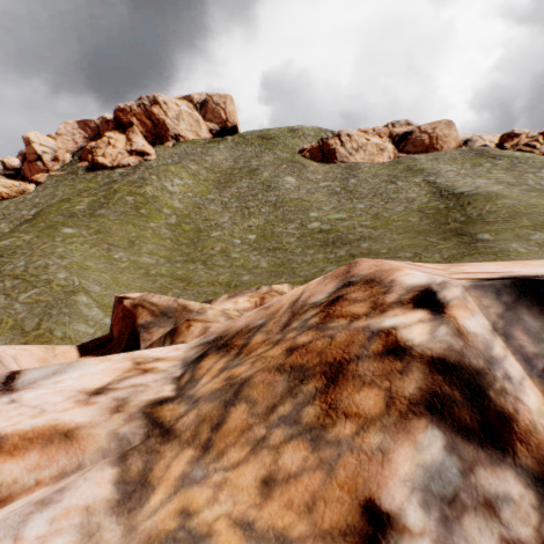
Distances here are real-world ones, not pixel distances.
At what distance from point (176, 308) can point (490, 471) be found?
43.6ft

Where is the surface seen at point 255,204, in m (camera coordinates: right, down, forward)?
(-1.83, -7.49, 41.54)

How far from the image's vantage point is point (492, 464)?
89.3 inches

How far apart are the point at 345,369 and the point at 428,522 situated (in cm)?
119

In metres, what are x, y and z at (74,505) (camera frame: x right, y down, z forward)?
(-1.44, 1.71, 2.69)

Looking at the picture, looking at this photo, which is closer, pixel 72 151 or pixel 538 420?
pixel 538 420

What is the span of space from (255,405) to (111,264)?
24.3 meters

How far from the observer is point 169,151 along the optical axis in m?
72.4

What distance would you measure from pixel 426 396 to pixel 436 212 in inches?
1164

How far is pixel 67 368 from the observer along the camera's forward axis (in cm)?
455

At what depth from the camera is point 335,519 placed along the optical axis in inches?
81.0

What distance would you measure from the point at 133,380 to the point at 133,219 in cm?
3232

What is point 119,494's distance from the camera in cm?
282

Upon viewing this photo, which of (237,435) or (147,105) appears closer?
(237,435)

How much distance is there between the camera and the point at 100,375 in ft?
14.4

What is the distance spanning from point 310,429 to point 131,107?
8591cm

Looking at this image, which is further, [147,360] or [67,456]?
[147,360]

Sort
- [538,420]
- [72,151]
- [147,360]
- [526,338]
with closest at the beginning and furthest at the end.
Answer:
[538,420], [526,338], [147,360], [72,151]

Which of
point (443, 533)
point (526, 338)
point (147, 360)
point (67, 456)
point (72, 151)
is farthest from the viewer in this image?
point (72, 151)

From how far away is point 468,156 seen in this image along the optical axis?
153 ft

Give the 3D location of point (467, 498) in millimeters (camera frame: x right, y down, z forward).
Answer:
(1129, 1310, 2073)

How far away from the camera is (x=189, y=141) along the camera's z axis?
7749 centimetres

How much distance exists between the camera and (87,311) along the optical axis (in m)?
18.8
